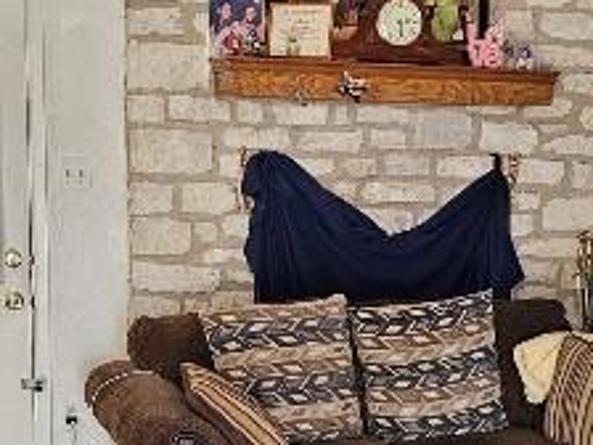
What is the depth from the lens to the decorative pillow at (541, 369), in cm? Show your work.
Edge pixels: (559, 330), (531, 406)
Physical size across the line of sight ~ 27.1 cm
Apparent size = sqrt((559 - 531)**2 + (406 - 330)**2) = 81 px
Focal length ~ 1370 px
Distance = focal length * physical size / apparent size = 1370 * 27.1 / 81 = 458.4 cm
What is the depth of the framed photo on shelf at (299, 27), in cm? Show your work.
Edge pixels: (267, 30), (333, 30)
Physical size across the line of sight ~ 22.9 cm
Apparent size = 333 - 267 = 66 px
Distance = focal length * physical size / apparent size = 1370 * 22.9 / 66 = 475.3 cm
